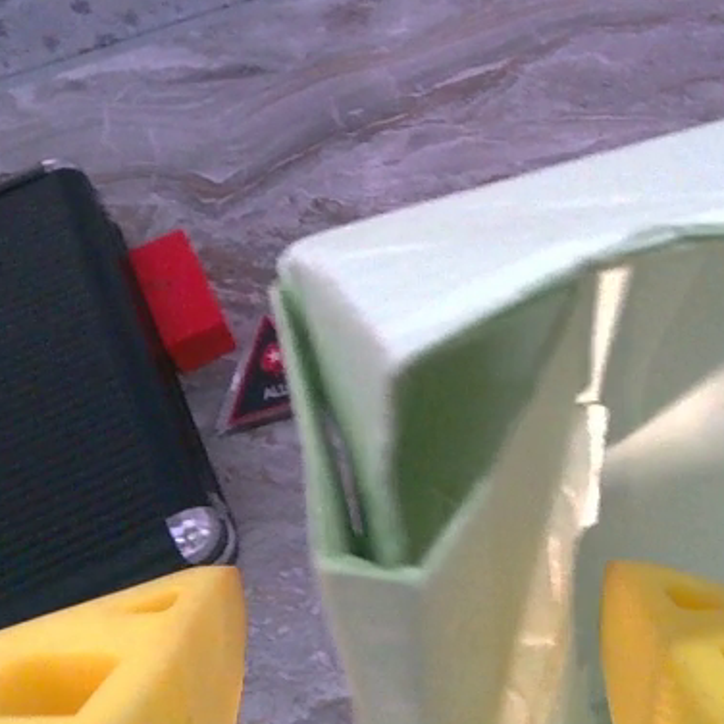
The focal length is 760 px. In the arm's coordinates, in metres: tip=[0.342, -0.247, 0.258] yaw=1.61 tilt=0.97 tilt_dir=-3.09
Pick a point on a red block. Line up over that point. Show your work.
Red block: pixel (187, 312)
Spot straight below the gripper: (432, 710)
Gap right in the picture ≈ -0.112 m
Gap up in the picture ≈ 0.165 m
Picture right, in the arm's axes = (cos(yaw), sin(yaw)) = (cos(1.61), sin(1.61)) = (-0.039, 0.999)
Picture up, in the arm's axes = (-sin(yaw), cos(yaw)) = (-0.999, -0.039)
Move = gap right × picture right + gap up × picture up = -0.112 × (-0.039, 0.999) + 0.165 × (-0.999, -0.039) = (-0.160, -0.118) m
Target = tip + move = (0.342, -0.247) + (-0.160, -0.118) = (0.182, -0.365) m
Distance to move = √((-0.160)² + (-0.118)²) = 0.199 m
Lined up to begin with (within 0.02 m)? 0.199 ≥ 0.02, so no
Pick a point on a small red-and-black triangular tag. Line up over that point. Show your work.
Small red-and-black triangular tag: pixel (258, 399)
Spot straight below the gripper: (432, 710)
Gap right in the picture ≈ -0.079 m
Gap up in the picture ≈ 0.130 m
Picture right, in the arm's axes = (cos(yaw), sin(yaw)) = (cos(1.61), sin(1.61)) = (-0.039, 0.999)
Picture up, in the arm's axes = (-sin(yaw), cos(yaw)) = (-0.999, -0.039)
Move = gap right × picture right + gap up × picture up = -0.079 × (-0.039, 0.999) + 0.130 × (-0.999, -0.039) = (-0.127, -0.084) m
Target = tip + move = (0.342, -0.247) + (-0.127, -0.084) = (0.215, -0.331) m
Distance to move = √((-0.127)² + (-0.084)²) = 0.152 m
Lined up to begin with (within 0.02 m)? 0.152 ≥ 0.02, so no
